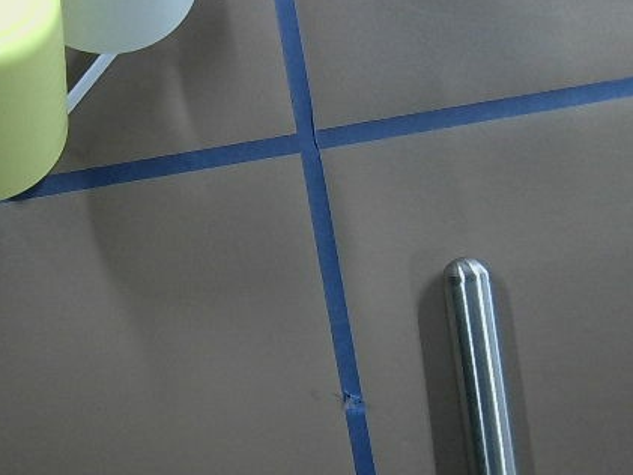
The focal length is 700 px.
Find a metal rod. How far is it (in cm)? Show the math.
Position in the image: (466, 277)
Edge pixels: (473, 441), (512, 436)
Span in the image = sqrt((512 - 473)^2 + (441 - 436)^2) = 39 px
Actual span ≈ 1.8 cm
Distance from the camera = focal length * actual span / span in the image = 700 * 1.8 / 39 = 32.3 cm
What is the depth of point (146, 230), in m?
0.348
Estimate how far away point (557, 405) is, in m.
0.356
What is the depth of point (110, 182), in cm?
34.8
